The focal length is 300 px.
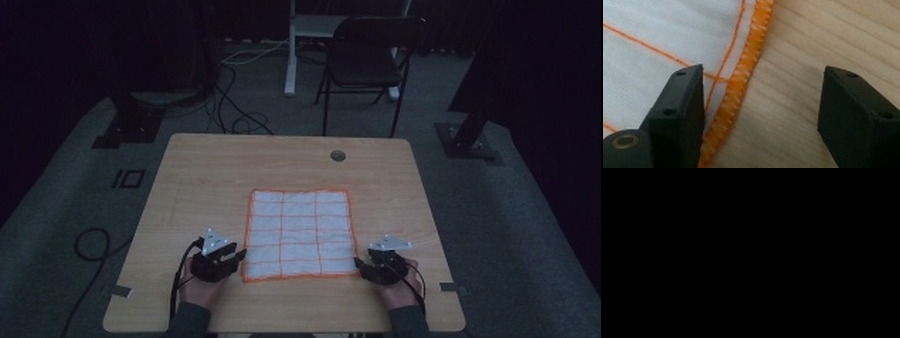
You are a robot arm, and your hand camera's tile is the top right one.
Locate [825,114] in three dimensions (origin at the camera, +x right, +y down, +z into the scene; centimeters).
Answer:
(2.2, 0.9, 9.2)

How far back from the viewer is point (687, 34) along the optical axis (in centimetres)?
12.6

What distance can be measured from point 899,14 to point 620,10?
12.2 centimetres

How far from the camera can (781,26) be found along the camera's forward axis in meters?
0.129

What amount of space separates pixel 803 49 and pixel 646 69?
0.064 metres

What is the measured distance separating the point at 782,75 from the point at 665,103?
59 millimetres

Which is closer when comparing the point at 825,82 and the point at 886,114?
the point at 886,114

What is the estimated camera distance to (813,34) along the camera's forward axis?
0.128 meters

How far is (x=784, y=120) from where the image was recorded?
113 millimetres

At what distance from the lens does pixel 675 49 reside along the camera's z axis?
12.3 centimetres

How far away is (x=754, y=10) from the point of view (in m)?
0.131

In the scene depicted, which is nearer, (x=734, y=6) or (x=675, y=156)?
(x=675, y=156)

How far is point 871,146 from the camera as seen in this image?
7.0 cm

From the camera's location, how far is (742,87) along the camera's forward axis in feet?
0.385

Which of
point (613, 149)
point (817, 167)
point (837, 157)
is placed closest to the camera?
point (613, 149)

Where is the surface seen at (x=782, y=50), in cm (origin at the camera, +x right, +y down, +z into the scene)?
(1.3, -1.4, 12.4)

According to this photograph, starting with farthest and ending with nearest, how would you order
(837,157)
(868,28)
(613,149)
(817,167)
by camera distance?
1. (868,28)
2. (817,167)
3. (837,157)
4. (613,149)

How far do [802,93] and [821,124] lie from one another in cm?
1.4

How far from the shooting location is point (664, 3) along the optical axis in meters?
0.131

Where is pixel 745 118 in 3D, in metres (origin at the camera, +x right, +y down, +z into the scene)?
(-0.002, 0.013, 0.112)

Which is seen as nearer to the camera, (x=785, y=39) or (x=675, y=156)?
(x=675, y=156)

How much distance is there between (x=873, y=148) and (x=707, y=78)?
68mm
